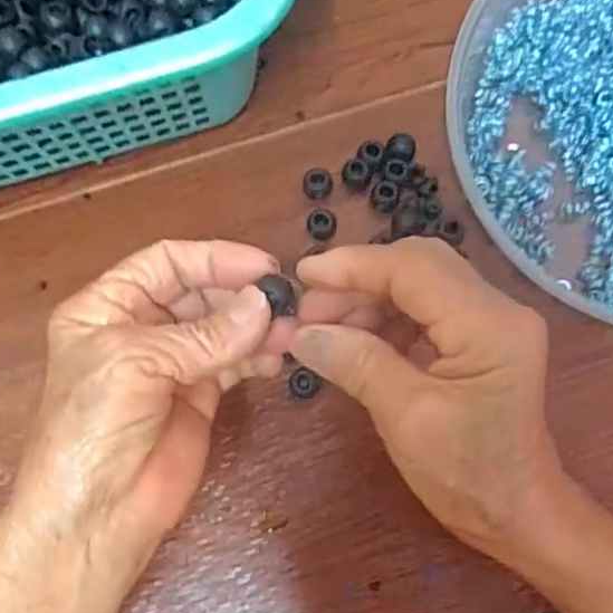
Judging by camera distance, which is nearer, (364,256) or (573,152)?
(364,256)

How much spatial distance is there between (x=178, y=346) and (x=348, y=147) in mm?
190

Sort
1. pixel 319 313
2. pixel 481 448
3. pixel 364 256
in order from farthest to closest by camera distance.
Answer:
pixel 319 313 > pixel 364 256 > pixel 481 448

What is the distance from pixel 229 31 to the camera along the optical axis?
27.3 centimetres

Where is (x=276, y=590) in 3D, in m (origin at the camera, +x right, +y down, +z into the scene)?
(-0.016, 0.145, 0.304)

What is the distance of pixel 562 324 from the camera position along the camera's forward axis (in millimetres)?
327

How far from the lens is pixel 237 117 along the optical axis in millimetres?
371

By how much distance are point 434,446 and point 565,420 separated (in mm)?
150

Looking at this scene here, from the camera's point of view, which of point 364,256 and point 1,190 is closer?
point 364,256

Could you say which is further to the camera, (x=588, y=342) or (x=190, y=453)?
(x=588, y=342)

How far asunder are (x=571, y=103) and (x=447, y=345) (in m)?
0.216

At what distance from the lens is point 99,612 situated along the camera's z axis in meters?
0.217

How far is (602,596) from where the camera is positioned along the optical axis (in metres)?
0.204

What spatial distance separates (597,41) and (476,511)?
0.885 feet

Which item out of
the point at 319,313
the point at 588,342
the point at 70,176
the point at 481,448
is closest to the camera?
the point at 481,448

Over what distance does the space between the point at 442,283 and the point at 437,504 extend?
0.073 metres

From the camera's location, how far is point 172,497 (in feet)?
0.738

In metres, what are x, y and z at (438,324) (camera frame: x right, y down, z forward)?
(0.042, 0.007, 0.203)

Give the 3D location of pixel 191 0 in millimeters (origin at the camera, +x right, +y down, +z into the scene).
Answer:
(-52, -135, 324)

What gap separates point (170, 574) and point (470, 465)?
181 mm

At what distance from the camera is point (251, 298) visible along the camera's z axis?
0.238 metres

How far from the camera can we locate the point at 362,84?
381 millimetres

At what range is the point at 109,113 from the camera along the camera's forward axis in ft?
1.039
